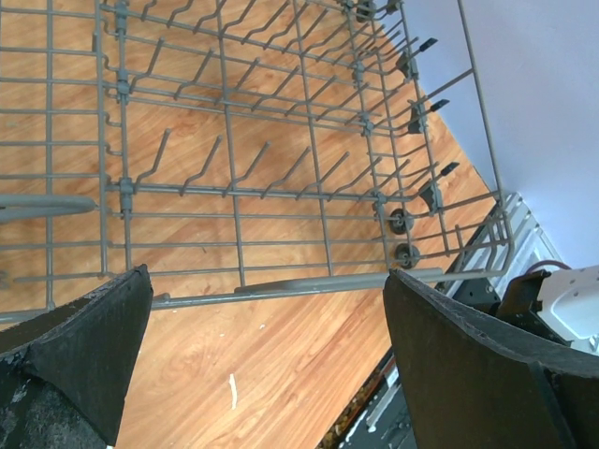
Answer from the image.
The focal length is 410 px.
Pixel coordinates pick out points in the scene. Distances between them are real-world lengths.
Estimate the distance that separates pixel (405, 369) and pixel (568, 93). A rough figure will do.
Straight line: 67 cm.
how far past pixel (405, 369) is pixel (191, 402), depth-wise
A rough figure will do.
It's 25 cm deeper.
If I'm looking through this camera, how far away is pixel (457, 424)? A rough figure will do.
The camera is 9 cm from pixel (457, 424).
